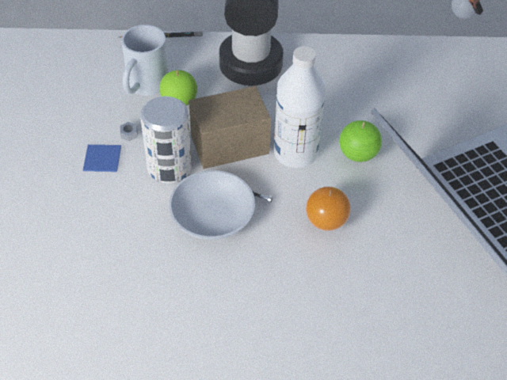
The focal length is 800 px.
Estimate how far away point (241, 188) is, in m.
1.15
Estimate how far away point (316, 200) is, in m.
1.10
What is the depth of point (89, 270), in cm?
108.3
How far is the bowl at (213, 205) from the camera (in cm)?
112.9
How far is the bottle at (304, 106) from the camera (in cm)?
115.6
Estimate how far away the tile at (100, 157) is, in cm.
121.1
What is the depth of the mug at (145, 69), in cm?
125.1
